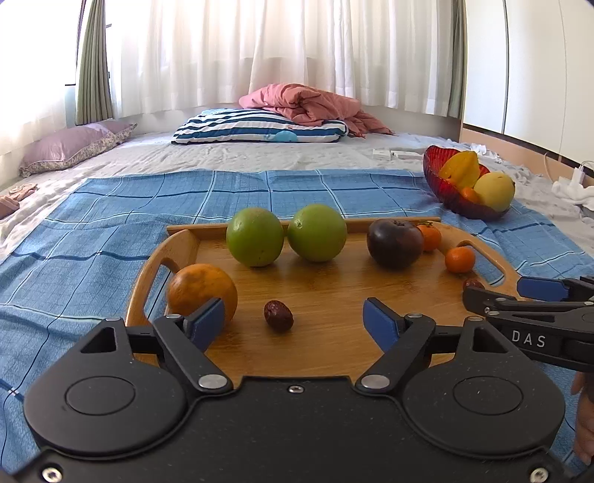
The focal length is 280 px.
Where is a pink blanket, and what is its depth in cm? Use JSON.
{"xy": [308, 106], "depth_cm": 100.6}
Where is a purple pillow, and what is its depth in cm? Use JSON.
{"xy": [65, 148], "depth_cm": 79.6}
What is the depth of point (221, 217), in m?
0.39
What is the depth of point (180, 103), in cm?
136.6
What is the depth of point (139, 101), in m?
1.32
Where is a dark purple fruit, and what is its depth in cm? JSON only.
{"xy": [394, 243], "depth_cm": 26.7}
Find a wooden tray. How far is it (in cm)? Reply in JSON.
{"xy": [329, 341], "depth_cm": 20.0}
